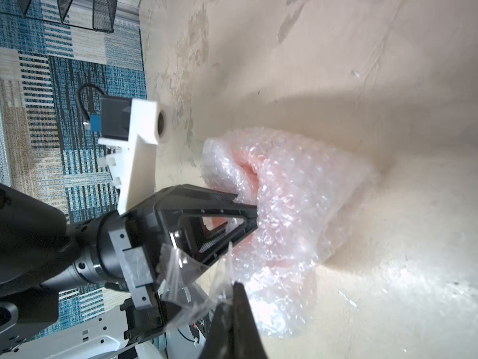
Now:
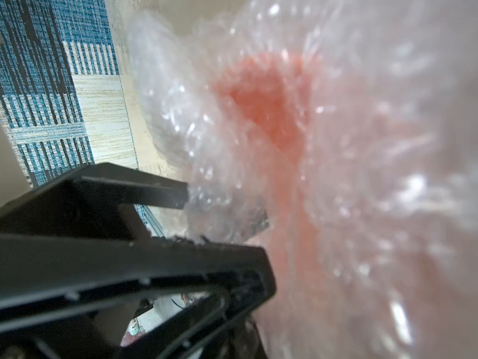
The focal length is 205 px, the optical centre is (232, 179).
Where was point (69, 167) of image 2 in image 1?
[100, 207]
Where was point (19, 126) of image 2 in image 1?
[70, 173]
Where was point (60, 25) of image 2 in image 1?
hidden
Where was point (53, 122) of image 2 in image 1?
[94, 170]
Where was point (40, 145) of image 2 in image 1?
[82, 188]
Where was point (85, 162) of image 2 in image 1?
[113, 203]
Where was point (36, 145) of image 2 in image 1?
[79, 188]
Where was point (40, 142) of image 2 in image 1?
[82, 186]
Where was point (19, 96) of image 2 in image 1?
[74, 151]
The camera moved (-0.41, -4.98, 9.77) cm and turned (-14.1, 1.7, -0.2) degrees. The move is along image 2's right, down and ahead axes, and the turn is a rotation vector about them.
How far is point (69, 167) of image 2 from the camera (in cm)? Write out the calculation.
Same point in image 1: (100, 207)
Lens distortion: small
Corrected for the turn = (100, 207) rotated by (14.1, -1.7, 0.2) degrees = (92, 156)
Parallax in x = 92 − 69 = 23 px
Pixels from centre = 92 − 232 = -140 px
Depth = (focal length × move right − pixels from centre × move ahead) / parallax = (205 × (-0.41) − (-140) × 9.77) / 23 = (-84.05 − (-1367.8)) / 23 = 1283.75 / 23 = 55.8 cm
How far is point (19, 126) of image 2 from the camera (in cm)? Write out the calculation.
Same point in image 1: (70, 173)
Lens distortion: small
Corrected for the turn = (70, 173) rotated by (14.1, -1.7, 0.2) degrees = (53, 120)
Parallax in x = 53 − 19 = 34 px
Pixels from centre = 53 − 232 = -179 px
Depth = (focal length × move right − pixels from centre × move ahead) / parallax = (205 × (-0.41) − (-179) × 9.77) / 34 = (-84.05 − (-1748.83)) / 34 = 1664.78 / 34 = 49.0 cm
